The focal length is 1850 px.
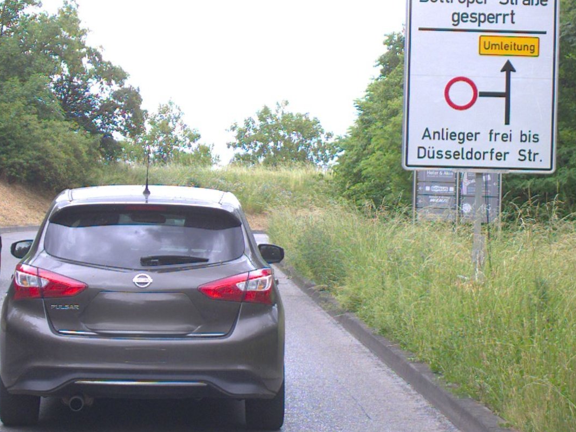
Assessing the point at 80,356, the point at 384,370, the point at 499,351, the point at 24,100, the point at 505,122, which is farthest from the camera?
the point at 24,100

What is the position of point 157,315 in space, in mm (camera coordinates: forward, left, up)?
(10755, 758, -577)

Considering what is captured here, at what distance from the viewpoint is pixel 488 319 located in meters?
13.1

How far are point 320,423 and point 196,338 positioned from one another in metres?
1.86

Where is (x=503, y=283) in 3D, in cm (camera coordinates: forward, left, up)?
(1336, -154, -48)

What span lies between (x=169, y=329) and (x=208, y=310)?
0.25 meters

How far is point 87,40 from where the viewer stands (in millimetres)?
74867

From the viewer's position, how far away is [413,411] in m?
13.0

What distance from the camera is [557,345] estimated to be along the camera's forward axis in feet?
36.1

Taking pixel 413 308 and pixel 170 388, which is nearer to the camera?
pixel 170 388

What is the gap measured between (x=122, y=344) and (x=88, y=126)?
2391 inches

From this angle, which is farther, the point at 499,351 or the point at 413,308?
the point at 413,308

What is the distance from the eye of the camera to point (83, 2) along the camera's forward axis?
74.9 m

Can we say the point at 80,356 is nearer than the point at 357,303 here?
Yes

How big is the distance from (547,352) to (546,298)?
0.33 metres

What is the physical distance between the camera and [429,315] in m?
16.3

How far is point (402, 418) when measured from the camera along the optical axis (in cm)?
1266

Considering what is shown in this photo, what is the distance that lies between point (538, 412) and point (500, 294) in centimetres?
264

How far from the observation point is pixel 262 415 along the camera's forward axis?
11193 millimetres

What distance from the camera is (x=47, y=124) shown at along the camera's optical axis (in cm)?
6842

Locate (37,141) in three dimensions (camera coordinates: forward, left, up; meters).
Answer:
(68.93, 9.37, 2.76)

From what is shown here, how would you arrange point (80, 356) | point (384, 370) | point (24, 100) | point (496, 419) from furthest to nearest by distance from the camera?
point (24, 100) > point (384, 370) > point (496, 419) > point (80, 356)

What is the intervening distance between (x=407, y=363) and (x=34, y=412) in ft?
17.0
